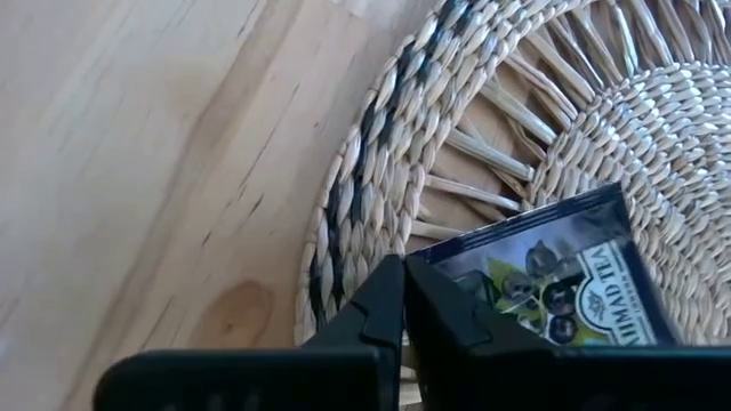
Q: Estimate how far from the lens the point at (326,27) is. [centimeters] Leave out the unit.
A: 11.8
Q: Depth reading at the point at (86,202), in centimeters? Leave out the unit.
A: 9.1
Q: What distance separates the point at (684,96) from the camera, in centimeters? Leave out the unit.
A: 15.6
